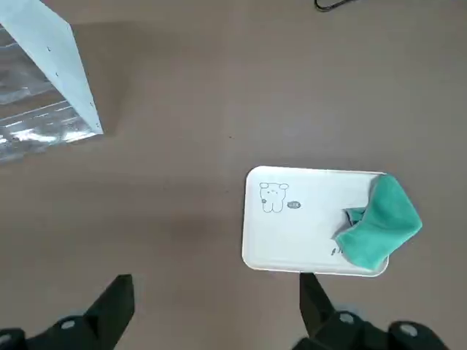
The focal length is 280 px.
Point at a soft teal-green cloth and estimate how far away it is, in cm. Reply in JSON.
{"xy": [383, 225], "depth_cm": 55.6}
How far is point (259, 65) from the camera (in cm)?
57.5
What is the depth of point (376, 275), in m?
0.597
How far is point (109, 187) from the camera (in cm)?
60.3
